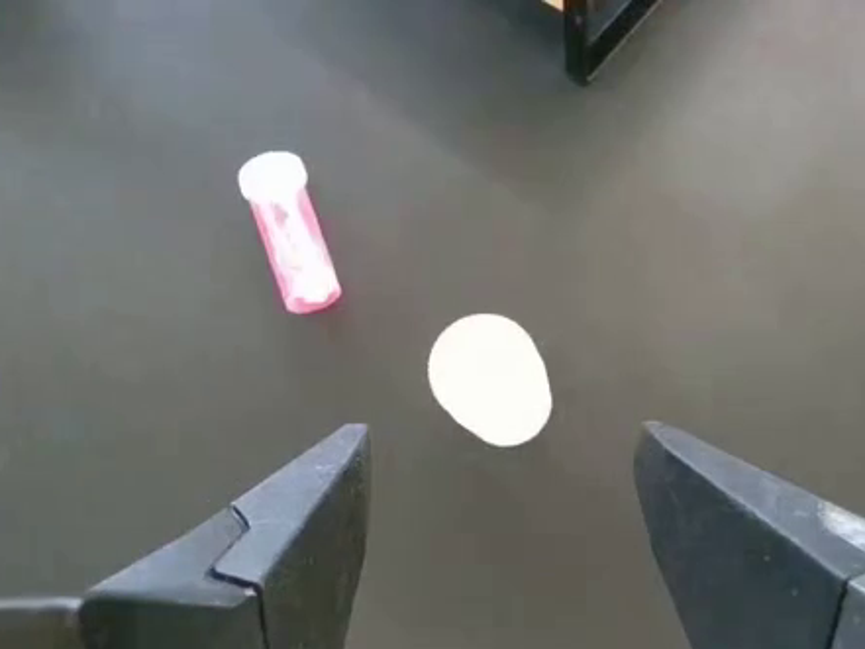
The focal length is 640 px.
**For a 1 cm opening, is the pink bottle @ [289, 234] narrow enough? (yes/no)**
No

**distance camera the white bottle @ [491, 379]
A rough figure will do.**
18 cm

